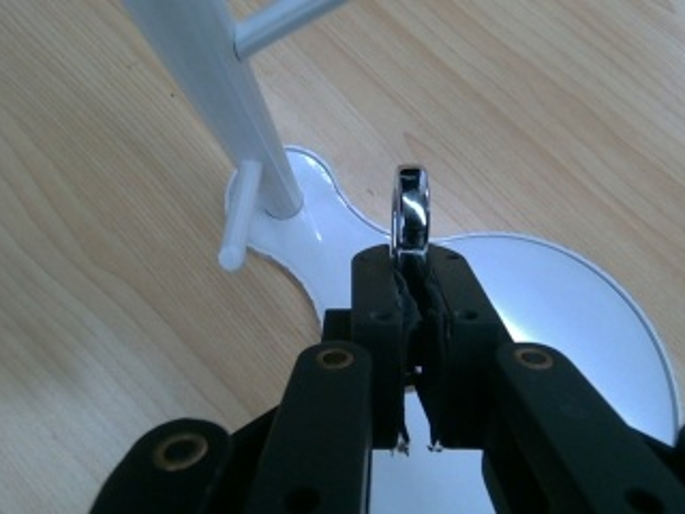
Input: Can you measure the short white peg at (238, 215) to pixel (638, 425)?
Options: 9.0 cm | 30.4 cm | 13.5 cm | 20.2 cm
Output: 20.2 cm
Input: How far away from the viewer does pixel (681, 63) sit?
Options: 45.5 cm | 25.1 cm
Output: 25.1 cm
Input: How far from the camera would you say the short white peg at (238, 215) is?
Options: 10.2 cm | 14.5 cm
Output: 14.5 cm
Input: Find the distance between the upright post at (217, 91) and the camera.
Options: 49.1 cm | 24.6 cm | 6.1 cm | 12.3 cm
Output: 12.3 cm
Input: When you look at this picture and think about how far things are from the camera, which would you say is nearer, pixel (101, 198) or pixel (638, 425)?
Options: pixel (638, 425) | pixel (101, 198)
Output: pixel (638, 425)
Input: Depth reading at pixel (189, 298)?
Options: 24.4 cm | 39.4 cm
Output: 24.4 cm
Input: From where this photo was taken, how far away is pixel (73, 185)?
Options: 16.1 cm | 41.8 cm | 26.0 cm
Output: 26.0 cm
